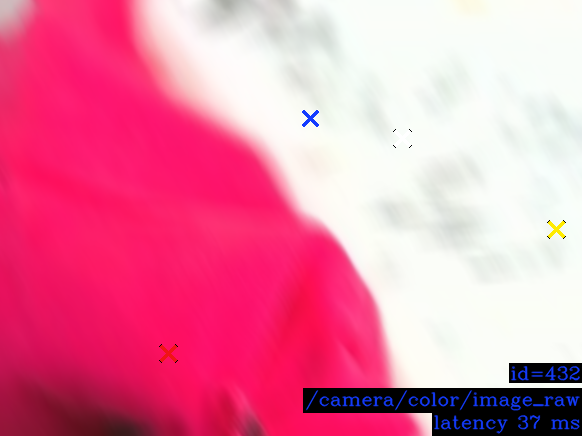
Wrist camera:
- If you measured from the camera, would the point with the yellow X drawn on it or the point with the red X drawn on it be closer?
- The nearer one is the point with the red X drawn on it.
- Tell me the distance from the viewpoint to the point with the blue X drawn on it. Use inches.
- Estimated at 14.2 inches.
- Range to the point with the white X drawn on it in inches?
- I'd say 14.5 inches.
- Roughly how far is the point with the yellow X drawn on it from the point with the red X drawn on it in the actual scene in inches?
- Close to 11.0 inches.
